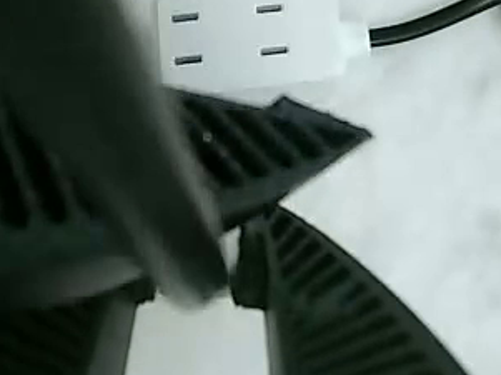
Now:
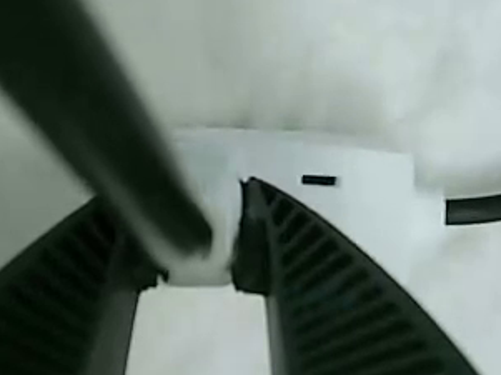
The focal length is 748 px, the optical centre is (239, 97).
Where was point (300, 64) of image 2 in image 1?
out of view
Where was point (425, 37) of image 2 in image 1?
out of view
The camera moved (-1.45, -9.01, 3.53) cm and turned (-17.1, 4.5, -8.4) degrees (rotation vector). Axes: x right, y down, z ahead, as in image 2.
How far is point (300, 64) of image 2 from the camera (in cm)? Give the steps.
Match in image 1: out of view, so can't triangulate
Depth by eye ~ 15.4 cm
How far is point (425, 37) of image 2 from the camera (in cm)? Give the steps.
Match in image 1: out of view, so can't triangulate
Depth by eye ~ 15.5 cm
